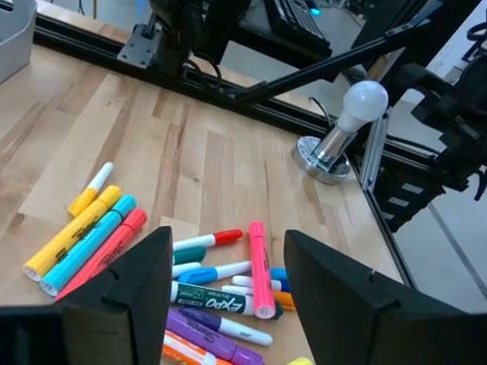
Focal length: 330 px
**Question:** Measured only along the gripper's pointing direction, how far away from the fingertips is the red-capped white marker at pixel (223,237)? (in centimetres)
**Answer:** 21.3 cm

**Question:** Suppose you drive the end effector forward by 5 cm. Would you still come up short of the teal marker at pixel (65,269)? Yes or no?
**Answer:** Yes

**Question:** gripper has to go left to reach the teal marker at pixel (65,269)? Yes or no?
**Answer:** Yes

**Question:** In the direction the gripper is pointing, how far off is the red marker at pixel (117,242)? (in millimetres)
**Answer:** 162 mm

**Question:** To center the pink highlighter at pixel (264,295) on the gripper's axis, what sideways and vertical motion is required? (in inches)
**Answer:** Right by 1.7 in, then down by 5.3 in

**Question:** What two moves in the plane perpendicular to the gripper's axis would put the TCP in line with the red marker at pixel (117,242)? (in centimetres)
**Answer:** Left by 8.7 cm, then down by 9.3 cm

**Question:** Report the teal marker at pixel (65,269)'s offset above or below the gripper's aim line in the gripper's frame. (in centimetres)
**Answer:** Down by 9.5 cm

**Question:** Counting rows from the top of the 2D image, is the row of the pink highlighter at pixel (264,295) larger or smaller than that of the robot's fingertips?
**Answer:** Larger

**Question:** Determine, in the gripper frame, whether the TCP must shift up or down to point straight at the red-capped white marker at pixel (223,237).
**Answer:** Down

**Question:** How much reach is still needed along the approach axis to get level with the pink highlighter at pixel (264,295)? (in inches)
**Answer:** 5.6 in

